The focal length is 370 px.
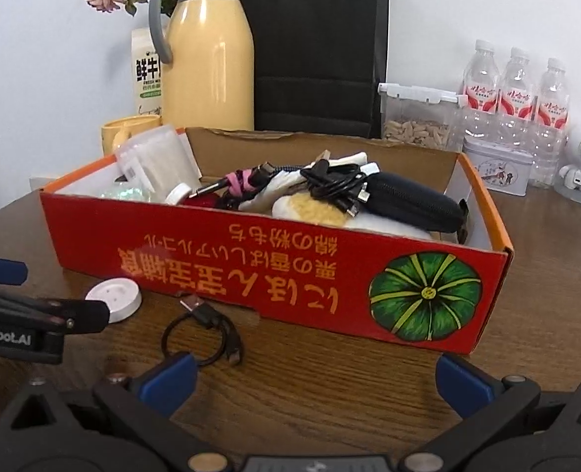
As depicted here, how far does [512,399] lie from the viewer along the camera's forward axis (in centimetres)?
6.8

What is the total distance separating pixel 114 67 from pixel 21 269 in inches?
30.63

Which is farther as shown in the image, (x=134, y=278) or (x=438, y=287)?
(x=134, y=278)

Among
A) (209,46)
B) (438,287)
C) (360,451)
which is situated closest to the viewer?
(360,451)

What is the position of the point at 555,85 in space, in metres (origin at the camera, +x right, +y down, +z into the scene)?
(0.422, -0.260, 0.447)

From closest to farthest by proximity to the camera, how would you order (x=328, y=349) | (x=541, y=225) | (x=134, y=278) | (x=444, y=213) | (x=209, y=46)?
(x=328, y=349), (x=444, y=213), (x=134, y=278), (x=541, y=225), (x=209, y=46)

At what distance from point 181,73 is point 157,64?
0.164 metres

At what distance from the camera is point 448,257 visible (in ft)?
0.546

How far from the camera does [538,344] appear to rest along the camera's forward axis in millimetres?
196

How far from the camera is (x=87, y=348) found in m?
0.196

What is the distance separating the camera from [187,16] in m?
0.427

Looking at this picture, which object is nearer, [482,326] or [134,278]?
[482,326]

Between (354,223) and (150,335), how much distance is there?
5.73 inches

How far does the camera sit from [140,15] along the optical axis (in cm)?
71.7

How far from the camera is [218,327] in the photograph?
0.214 meters

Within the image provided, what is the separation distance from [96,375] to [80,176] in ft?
0.610

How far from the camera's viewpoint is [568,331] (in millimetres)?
204

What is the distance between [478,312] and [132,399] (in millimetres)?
170

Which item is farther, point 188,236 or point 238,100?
point 238,100

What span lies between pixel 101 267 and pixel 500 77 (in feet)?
2.004

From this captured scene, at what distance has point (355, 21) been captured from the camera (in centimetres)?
47.2

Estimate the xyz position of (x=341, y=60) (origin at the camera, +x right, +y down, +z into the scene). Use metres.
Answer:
(0.073, -0.268, 0.508)

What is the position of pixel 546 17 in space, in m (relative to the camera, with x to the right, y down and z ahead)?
(0.421, -0.389, 0.429)
